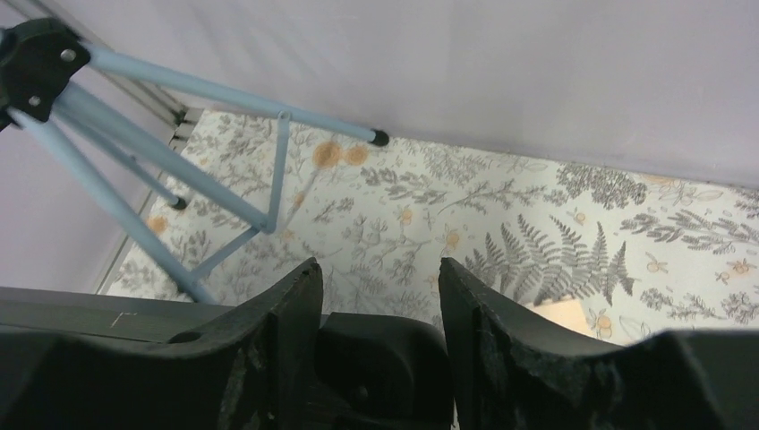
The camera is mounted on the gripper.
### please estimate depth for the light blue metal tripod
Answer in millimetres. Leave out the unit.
244

